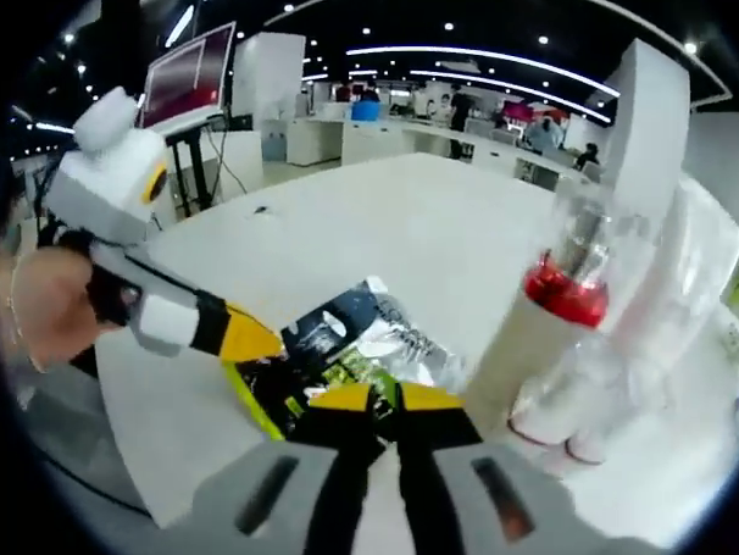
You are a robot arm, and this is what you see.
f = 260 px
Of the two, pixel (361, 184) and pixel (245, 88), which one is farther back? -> pixel (245, 88)
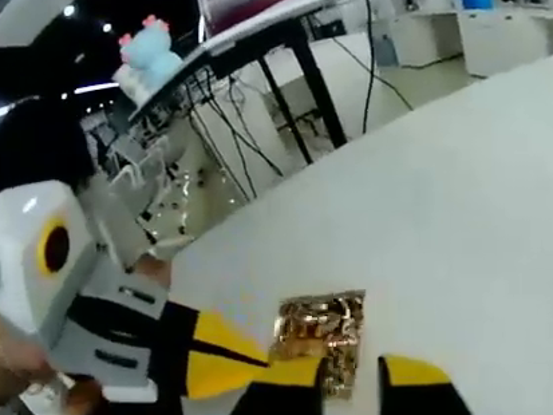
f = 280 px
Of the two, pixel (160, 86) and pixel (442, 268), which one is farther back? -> pixel (160, 86)
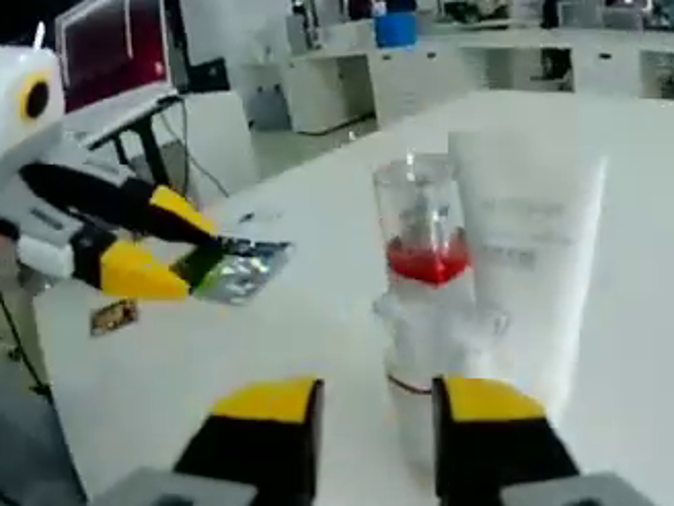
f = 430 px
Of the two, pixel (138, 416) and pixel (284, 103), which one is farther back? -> pixel (284, 103)
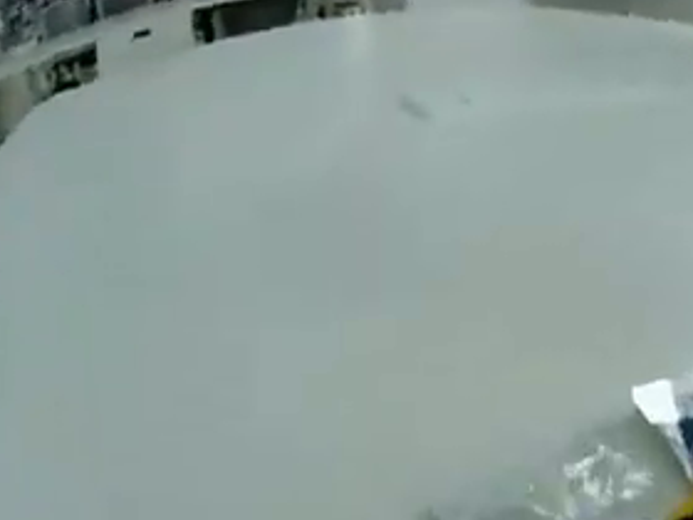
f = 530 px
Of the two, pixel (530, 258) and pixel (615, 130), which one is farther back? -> pixel (615, 130)
